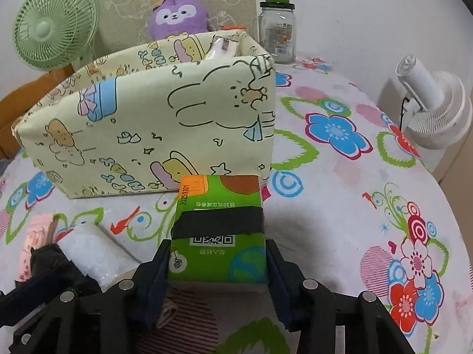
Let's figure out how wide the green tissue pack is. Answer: 0.050 m
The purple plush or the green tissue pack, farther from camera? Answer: the purple plush
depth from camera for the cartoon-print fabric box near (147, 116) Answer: 0.103 m
